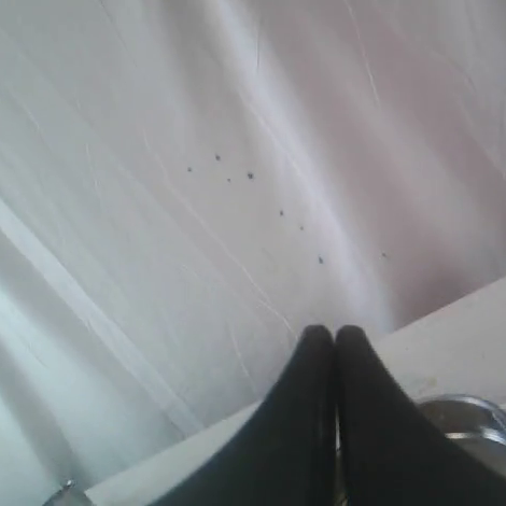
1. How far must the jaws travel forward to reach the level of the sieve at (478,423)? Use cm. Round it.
Approx. 25 cm
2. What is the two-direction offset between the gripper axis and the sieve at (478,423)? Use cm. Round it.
Right by 13 cm, down by 23 cm
